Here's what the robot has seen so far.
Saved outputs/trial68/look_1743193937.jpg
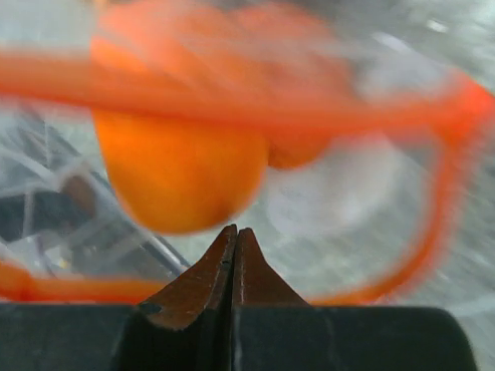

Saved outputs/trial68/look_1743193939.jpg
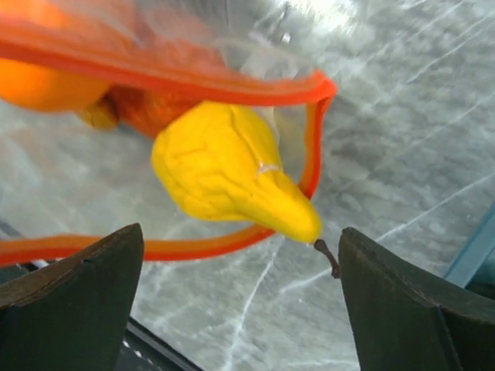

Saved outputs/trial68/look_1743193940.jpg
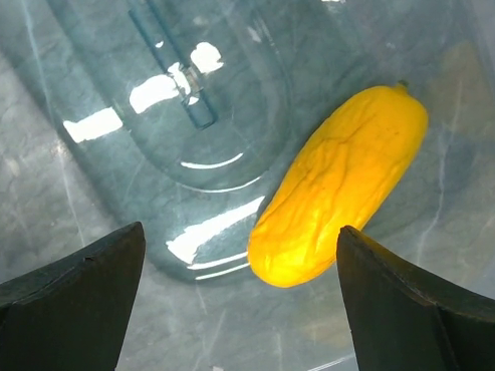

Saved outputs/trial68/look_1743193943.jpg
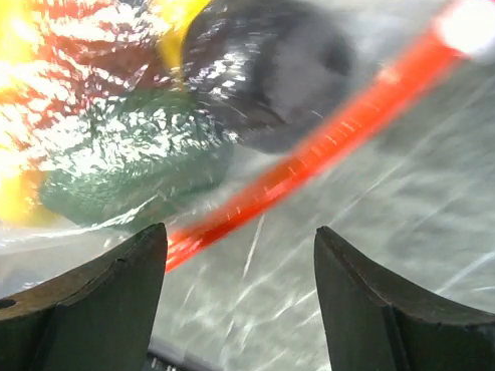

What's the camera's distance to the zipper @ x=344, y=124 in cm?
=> 13.9 cm
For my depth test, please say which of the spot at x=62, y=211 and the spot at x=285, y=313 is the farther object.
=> the spot at x=285, y=313
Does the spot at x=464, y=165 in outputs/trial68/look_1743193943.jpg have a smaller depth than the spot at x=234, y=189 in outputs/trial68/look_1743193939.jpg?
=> no
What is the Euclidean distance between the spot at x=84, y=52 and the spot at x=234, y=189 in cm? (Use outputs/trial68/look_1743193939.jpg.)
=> 9.2 cm
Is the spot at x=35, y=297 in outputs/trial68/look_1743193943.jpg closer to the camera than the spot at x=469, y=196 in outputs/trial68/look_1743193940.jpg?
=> yes
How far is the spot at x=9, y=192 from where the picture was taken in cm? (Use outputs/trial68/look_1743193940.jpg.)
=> 26.3 cm
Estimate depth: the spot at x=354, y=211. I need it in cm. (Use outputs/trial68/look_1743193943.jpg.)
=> 24.7 cm
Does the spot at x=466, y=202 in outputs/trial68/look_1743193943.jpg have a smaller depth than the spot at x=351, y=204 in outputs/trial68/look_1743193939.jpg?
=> yes
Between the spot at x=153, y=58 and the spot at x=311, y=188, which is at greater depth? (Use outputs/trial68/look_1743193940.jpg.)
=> the spot at x=153, y=58
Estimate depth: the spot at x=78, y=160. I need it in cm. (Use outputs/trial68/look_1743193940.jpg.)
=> 24.8 cm
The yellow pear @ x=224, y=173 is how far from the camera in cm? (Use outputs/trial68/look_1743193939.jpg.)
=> 17.6 cm
